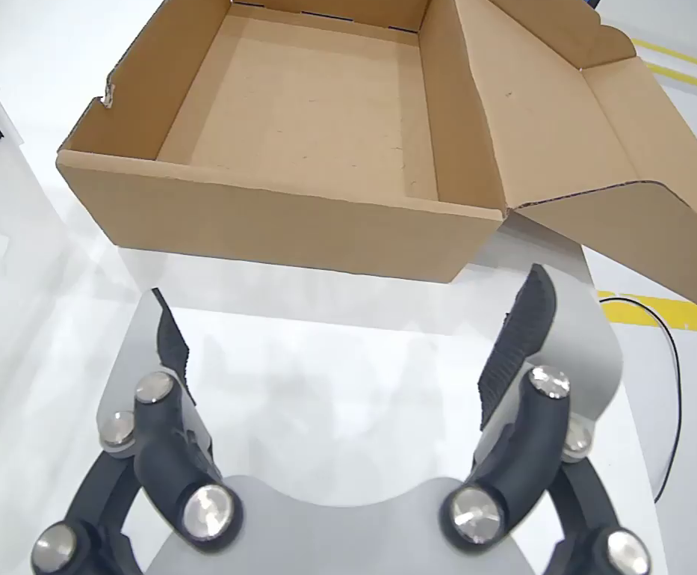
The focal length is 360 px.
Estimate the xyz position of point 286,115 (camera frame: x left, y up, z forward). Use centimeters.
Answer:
(5.0, 13.2, 26.9)

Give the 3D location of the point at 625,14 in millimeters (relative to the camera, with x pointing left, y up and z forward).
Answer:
(-1338, 1296, 1479)

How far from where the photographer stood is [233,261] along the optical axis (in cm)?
21.3

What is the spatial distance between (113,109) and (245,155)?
8.5 cm

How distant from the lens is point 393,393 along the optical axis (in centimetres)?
19.1

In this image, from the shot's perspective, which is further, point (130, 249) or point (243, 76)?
point (243, 76)

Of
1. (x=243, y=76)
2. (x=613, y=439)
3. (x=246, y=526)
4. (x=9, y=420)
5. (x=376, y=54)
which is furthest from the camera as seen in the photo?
(x=376, y=54)

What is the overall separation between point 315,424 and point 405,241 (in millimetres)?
99

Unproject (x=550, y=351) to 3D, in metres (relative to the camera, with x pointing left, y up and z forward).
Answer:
(-0.044, -0.015, 0.080)

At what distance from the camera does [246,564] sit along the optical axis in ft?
0.183

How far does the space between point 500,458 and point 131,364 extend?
0.280 feet

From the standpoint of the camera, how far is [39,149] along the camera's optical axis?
0.236 meters

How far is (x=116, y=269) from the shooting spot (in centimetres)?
20.2

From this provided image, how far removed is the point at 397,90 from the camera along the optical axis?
11.93 inches

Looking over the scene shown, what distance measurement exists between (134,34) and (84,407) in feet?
1.086

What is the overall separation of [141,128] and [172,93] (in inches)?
2.00

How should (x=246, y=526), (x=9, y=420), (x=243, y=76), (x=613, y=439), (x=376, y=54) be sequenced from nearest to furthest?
(x=246, y=526) < (x=9, y=420) < (x=613, y=439) < (x=243, y=76) < (x=376, y=54)

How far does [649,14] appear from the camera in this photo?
1.473 metres

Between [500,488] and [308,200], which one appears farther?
[308,200]

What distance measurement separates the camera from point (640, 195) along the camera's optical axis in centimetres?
16.2

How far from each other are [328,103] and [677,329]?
125.9 cm

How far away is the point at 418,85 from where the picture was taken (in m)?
0.312

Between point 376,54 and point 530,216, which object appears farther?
point 376,54
